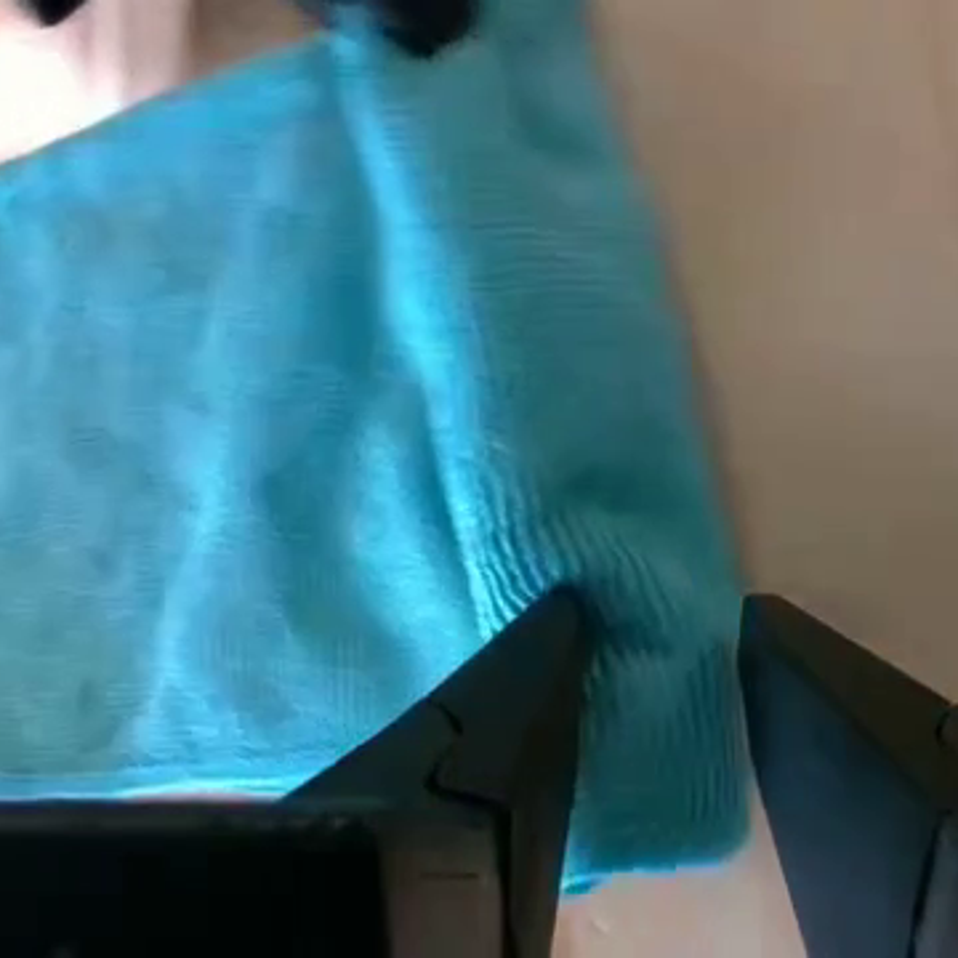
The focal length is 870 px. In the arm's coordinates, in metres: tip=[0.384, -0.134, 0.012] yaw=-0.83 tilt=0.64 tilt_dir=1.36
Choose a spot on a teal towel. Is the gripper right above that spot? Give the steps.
Teal towel: pixel (262, 347)
Where the gripper would land: (689, 636)
Gap right in the image: about -0.086 m
Gap up in the image: about 0.054 m
Image right, in the arm's axes = (cos(yaw), sin(yaw)) = (cos(-0.83), sin(-0.83)) = (0.675, -0.738)
Image up, in the arm's axes = (-sin(yaw), cos(yaw)) = (0.738, 0.675)
Move = gap right * image right + gap up * image up = -0.086 * (0.675, -0.738) + 0.054 * (0.738, 0.675) = (-0.018, 0.100) m
Target = tip + move = (0.384, -0.134) + (-0.018, 0.100) = (0.366, -0.034) m
Distance to move = sqrt((-0.018)^2 + 0.100^2) = 0.102 m
Lined up (within 0.02 m)? 0.102 >= 0.02, so no
